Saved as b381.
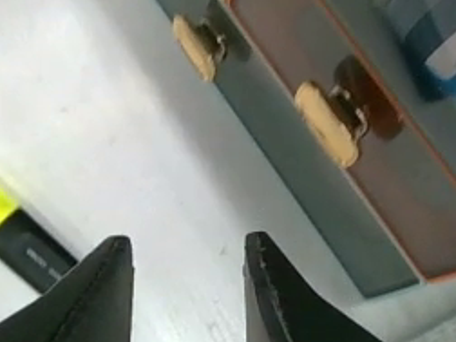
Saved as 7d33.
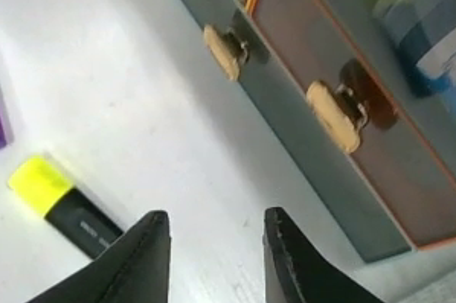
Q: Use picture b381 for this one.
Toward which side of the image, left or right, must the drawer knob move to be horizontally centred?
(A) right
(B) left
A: B
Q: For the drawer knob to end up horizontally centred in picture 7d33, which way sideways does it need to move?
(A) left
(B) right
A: A
